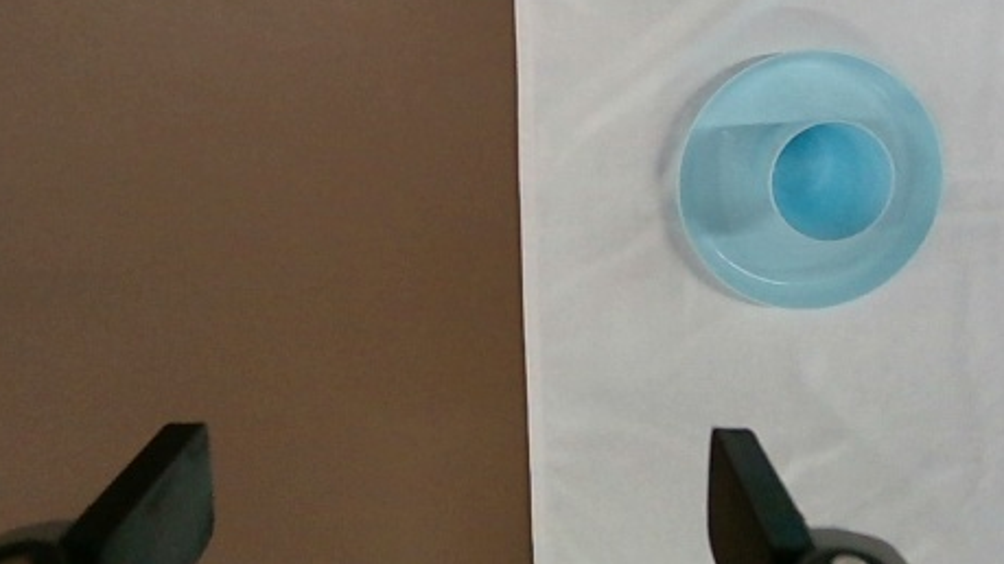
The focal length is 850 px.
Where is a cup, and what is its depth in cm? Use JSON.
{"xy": [832, 180], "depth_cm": 59.1}
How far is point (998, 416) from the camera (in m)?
0.631
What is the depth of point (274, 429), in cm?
64.5
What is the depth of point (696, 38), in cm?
59.0
